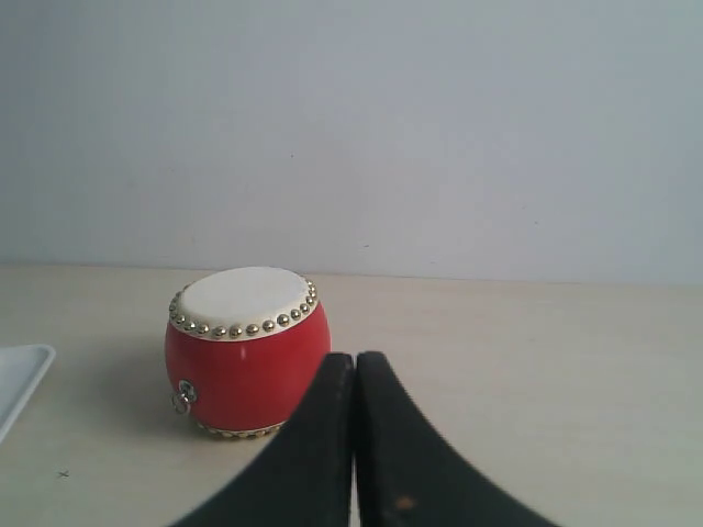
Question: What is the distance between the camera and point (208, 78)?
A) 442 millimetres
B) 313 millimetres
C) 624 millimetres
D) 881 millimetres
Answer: C

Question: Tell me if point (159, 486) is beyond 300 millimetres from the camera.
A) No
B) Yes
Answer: B

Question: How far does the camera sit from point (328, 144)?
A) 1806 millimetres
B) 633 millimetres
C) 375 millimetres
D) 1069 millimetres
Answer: B

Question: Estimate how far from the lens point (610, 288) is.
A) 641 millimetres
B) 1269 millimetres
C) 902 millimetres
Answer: A

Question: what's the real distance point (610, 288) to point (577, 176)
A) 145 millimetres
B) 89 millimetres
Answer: A

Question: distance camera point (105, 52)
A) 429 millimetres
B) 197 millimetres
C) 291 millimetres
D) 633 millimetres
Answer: D

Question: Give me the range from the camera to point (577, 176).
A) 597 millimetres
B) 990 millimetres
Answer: A

